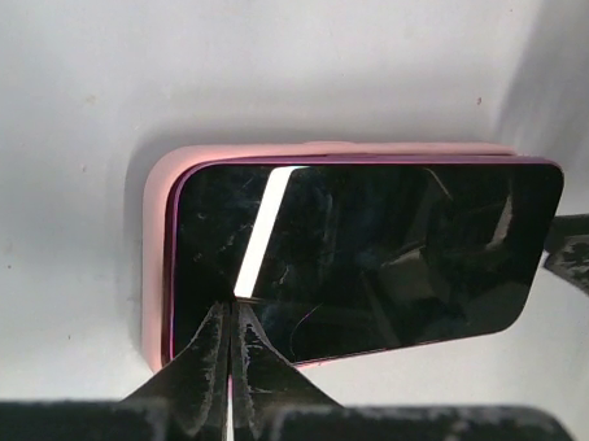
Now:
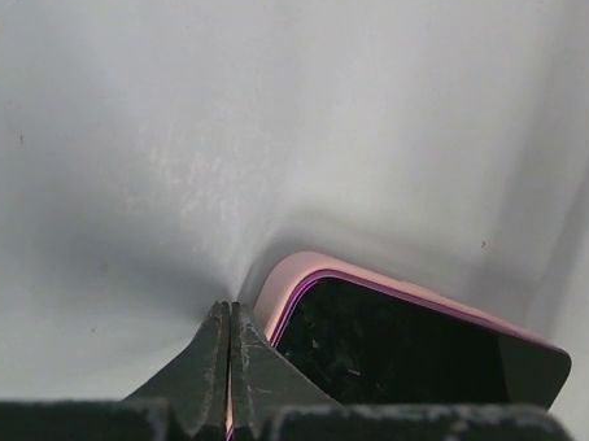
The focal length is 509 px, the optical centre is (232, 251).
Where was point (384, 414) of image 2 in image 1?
on the gripper
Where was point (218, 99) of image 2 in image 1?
out of view
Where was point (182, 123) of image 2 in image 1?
out of view
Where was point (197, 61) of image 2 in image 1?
out of view
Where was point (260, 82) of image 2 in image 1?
out of view
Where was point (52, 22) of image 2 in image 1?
out of view
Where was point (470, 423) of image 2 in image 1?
on the gripper
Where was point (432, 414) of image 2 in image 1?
on the gripper
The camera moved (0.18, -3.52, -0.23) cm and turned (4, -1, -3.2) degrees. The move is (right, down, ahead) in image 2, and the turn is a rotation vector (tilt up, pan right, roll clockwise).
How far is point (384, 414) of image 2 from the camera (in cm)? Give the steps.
Same point in image 1: it moves with the camera, so can't triangulate
Estimated depth ≈ 3.4 cm
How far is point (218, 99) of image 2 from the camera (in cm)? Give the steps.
Same point in image 1: out of view, so can't triangulate
Estimated depth ≈ 13.1 cm
